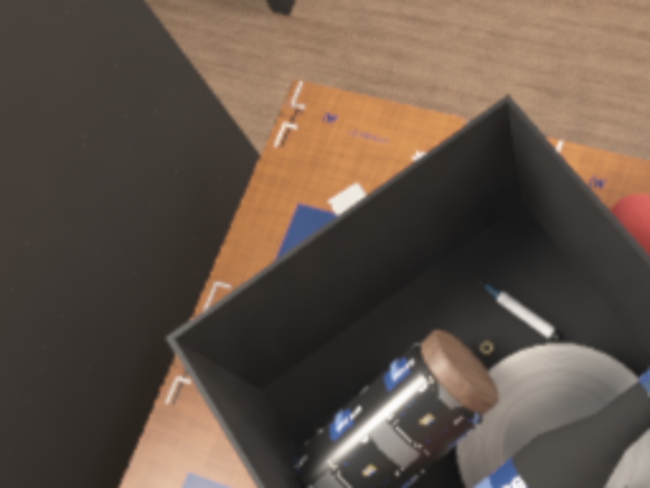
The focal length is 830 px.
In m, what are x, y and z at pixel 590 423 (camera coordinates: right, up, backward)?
(0.173, -0.116, -0.518)

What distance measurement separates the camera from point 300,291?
2.139ft

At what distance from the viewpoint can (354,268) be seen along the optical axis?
671 mm

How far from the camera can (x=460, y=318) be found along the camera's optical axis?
723 millimetres

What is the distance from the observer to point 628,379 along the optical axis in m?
0.64

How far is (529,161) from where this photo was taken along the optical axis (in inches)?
25.33

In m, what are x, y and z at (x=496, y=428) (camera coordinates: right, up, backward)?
(0.142, -0.153, -0.669)

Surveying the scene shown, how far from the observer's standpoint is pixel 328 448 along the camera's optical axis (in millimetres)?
586

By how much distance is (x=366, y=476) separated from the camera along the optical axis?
57.1cm

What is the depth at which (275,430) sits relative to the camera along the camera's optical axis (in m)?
0.69

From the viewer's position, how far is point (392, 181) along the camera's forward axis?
60.4 centimetres
